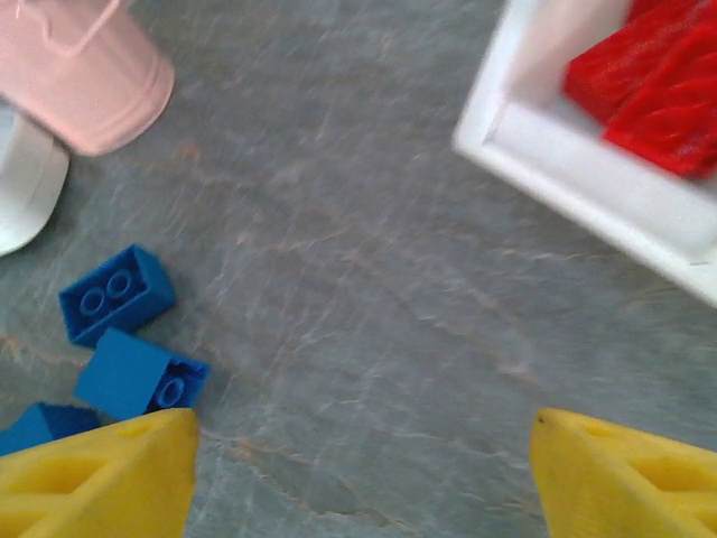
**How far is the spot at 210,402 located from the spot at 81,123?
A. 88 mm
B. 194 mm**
B

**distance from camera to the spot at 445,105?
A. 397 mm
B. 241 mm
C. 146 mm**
B

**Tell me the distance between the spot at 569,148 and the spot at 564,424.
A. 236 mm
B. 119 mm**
B

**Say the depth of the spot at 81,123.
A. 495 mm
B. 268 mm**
B

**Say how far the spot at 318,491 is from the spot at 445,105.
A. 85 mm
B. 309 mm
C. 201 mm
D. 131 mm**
C

